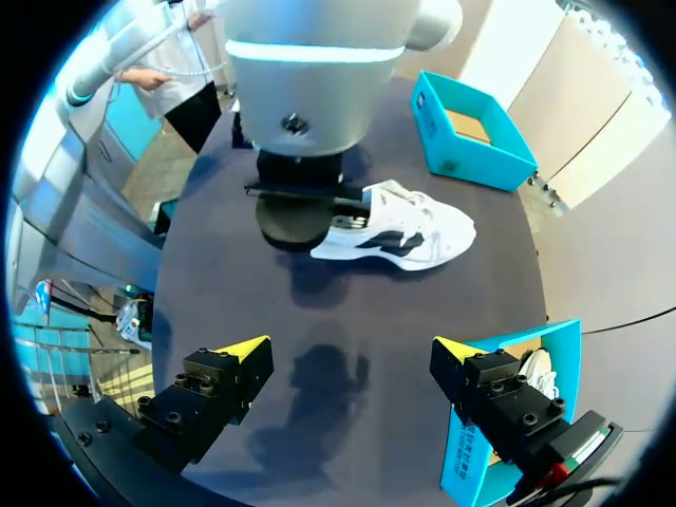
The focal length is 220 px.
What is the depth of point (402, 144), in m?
0.541
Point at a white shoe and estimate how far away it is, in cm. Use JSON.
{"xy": [407, 233], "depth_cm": 30.4}
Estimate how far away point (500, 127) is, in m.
0.534
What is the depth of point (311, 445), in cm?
30.1
